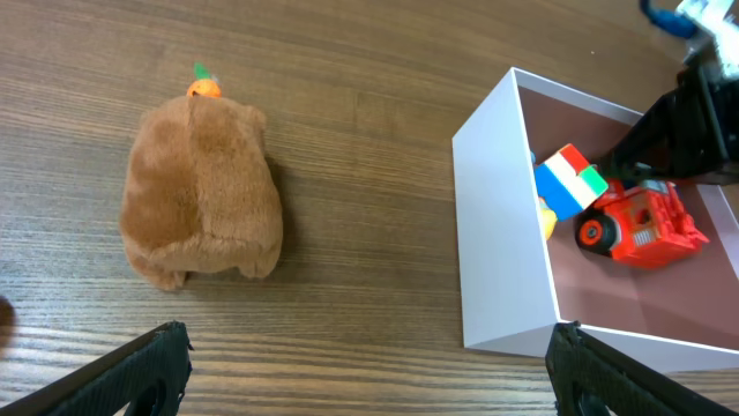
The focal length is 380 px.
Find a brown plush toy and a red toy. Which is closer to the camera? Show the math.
Brown plush toy: pixel (201, 215), depth ≈ 17.2 cm
Red toy: pixel (637, 229), depth ≈ 29.6 cm
Comparison: 17.2 < 29.6
Answer: brown plush toy
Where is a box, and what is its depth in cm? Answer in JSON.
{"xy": [661, 312], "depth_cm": 31.0}
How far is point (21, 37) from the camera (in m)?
0.262
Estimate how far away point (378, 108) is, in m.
0.342
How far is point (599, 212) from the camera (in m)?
0.327
